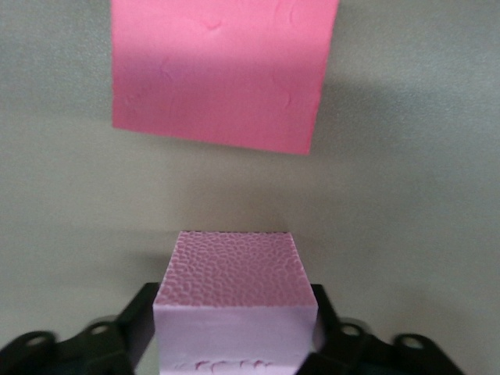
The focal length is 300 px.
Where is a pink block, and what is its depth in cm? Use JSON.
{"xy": [224, 72], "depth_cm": 8.4}
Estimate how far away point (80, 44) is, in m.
0.132
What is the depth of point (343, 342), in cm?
10.3
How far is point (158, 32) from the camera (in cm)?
8.1
